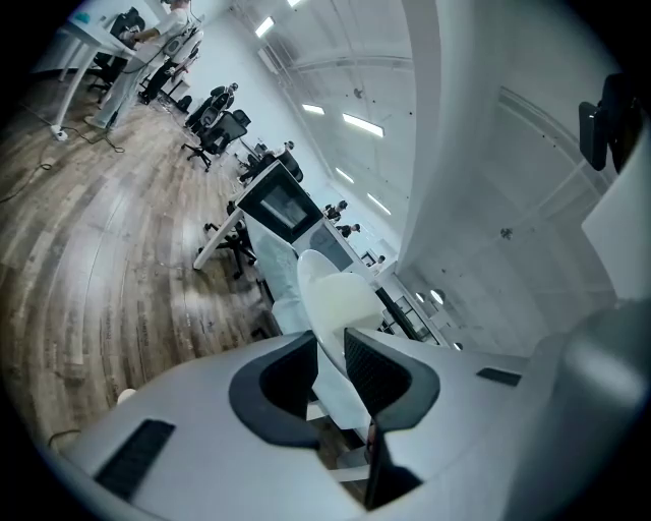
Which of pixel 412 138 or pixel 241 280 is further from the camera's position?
pixel 412 138

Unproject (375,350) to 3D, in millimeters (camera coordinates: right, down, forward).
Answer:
(27, 52, 74)

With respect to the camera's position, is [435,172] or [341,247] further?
[435,172]

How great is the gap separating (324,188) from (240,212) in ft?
16.711

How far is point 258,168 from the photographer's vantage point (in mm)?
1213

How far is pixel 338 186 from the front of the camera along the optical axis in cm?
554.6

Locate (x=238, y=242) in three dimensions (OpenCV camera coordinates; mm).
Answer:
(-894, -131, 1432)

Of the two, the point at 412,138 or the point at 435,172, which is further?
the point at 412,138

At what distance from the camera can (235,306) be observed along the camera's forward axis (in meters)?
1.101

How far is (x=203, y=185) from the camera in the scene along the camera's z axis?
175.0 centimetres

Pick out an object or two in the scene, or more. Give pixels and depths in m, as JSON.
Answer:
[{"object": "dark-fronted microwave", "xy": [281, 209], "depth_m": 0.649}]

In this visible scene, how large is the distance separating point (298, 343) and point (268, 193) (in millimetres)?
610

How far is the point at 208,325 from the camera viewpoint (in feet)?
2.610

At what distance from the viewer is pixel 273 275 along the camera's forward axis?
0.582 metres

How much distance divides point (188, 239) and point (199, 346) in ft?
2.931

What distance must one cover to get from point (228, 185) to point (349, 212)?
13.005ft

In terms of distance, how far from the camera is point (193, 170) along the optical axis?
1.684 metres

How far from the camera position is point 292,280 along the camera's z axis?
57.5cm
